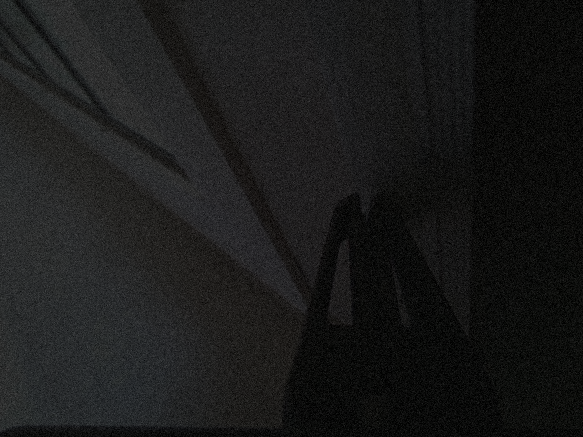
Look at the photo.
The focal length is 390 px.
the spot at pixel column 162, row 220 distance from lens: 2.2 m
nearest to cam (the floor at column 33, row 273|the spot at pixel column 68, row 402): the spot at pixel column 68, row 402
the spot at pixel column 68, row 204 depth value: 2.6 m
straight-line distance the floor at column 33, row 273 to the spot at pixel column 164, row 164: 1.2 m
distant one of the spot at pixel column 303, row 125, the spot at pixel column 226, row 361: the spot at pixel column 226, row 361
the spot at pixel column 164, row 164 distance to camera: 1.6 m
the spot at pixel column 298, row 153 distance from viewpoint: 0.7 m
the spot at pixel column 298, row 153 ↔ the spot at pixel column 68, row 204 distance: 2.4 m
